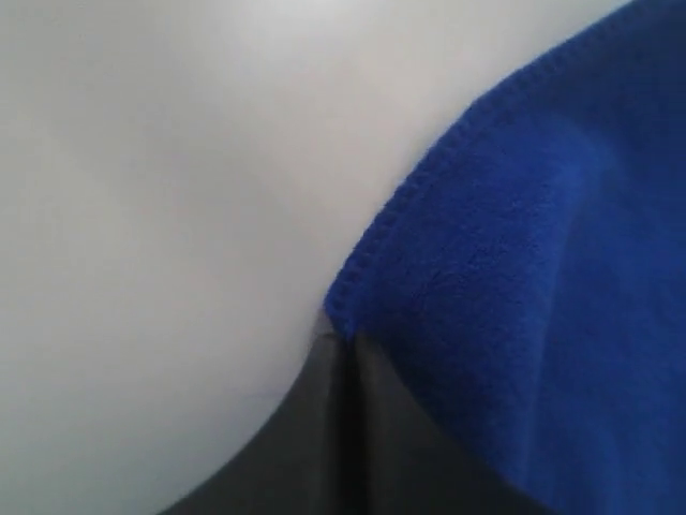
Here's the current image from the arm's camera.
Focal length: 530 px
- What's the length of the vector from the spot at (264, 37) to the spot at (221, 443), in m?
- Around 0.13 meters, point to point.
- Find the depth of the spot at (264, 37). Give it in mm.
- 177 millimeters or so.
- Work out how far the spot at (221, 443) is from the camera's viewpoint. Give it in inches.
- The depth is 5 inches.
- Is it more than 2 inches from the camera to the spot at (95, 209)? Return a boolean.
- true
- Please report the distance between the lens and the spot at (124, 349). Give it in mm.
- Depth: 138 millimeters.
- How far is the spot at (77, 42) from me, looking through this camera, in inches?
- Roughly 6 inches.
